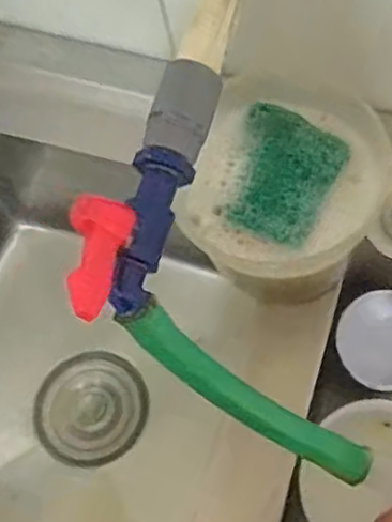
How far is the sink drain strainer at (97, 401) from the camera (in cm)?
77.2
